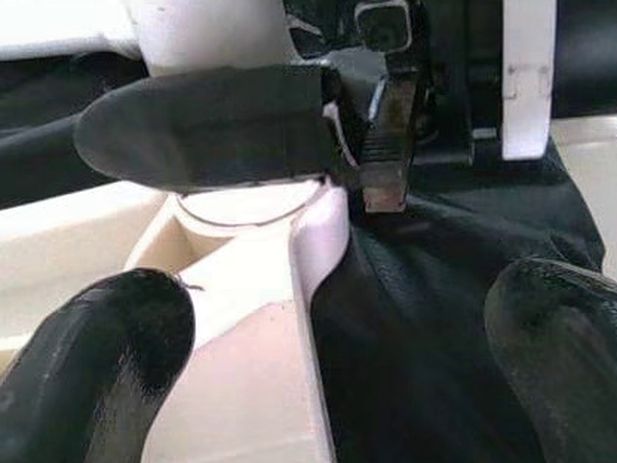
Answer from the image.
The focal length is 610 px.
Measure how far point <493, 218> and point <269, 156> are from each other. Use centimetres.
~10.2 cm
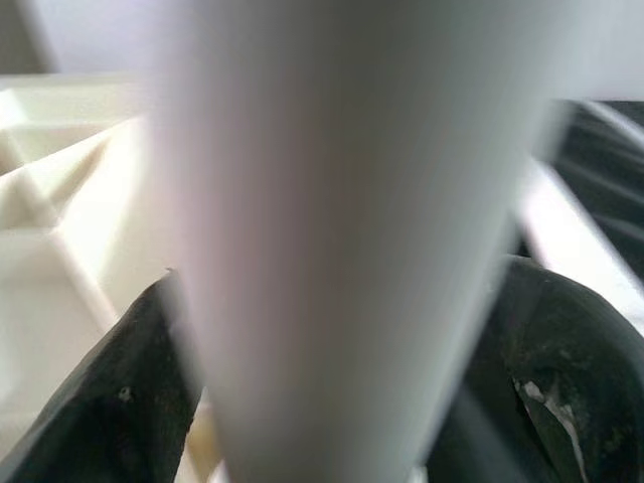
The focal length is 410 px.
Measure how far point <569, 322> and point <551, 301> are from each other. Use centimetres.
~0.5 cm
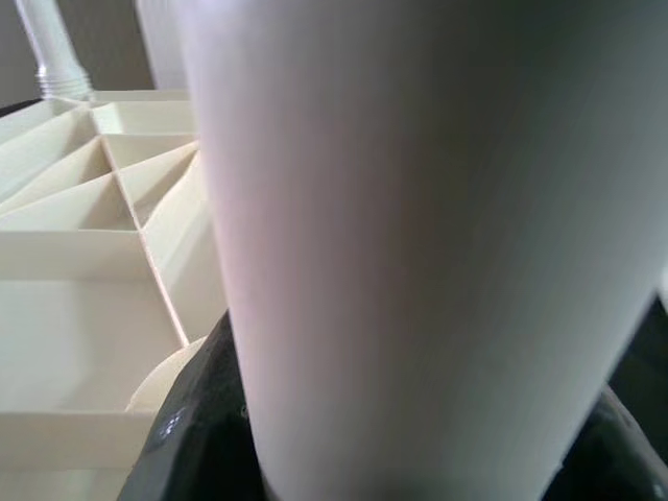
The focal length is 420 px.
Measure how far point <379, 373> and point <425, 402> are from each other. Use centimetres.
~0.8 cm
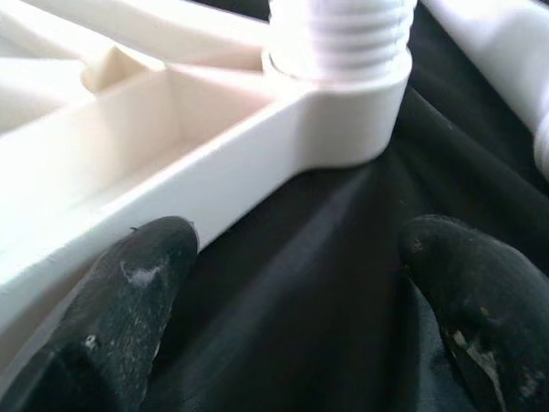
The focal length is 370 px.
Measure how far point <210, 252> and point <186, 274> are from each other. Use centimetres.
~3.0 cm
